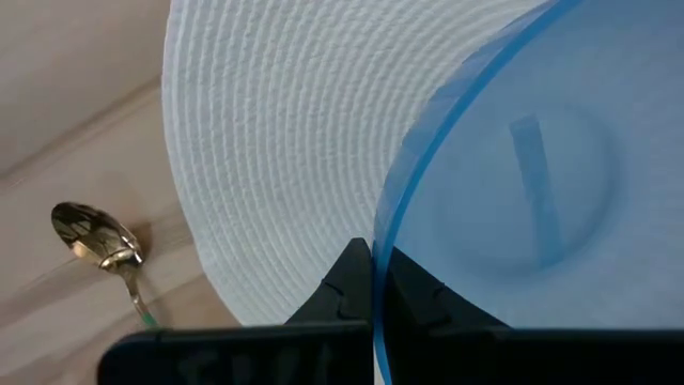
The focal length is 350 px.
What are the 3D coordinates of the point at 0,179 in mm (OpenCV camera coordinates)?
(-180, -9, 179)

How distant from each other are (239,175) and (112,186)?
0.226 ft

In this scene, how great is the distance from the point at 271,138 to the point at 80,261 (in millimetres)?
134

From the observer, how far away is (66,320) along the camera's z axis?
20.9 cm

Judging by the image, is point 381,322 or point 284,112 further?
point 284,112

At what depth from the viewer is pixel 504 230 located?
0.469 ft

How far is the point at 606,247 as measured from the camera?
0.15 m

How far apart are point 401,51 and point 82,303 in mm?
231

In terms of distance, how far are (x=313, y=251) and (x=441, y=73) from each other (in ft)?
0.38

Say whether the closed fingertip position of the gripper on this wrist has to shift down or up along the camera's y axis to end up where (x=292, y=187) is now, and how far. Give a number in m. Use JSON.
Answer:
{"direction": "up", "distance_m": 0.024}

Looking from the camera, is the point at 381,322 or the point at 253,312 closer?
the point at 381,322

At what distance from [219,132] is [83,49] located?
0.07 m

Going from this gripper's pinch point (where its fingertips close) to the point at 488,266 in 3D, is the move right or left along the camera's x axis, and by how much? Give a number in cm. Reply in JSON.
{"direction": "right", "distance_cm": 5.1}

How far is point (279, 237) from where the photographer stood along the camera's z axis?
7.68 inches

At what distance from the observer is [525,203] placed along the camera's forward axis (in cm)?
14.1

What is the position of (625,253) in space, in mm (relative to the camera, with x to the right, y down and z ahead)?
(123, 25, 150)

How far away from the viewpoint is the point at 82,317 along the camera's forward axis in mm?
208

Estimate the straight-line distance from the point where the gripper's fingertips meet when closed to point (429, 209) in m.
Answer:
0.03

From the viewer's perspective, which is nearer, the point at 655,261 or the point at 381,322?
the point at 381,322

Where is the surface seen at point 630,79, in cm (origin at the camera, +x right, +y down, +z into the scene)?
(10.2, -4.1, 12.2)

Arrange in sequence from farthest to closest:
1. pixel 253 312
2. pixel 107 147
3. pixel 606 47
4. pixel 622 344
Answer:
pixel 253 312
pixel 107 147
pixel 606 47
pixel 622 344

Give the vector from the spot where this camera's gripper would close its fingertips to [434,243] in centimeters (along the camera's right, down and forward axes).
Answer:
(2.5, -0.1, 2.6)

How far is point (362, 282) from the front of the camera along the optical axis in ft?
0.25

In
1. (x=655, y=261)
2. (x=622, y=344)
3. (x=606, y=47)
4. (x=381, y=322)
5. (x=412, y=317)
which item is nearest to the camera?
(x=622, y=344)

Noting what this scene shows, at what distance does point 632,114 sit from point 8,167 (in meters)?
0.29

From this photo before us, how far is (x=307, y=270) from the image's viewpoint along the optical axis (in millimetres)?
202

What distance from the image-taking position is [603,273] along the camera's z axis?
0.495 feet
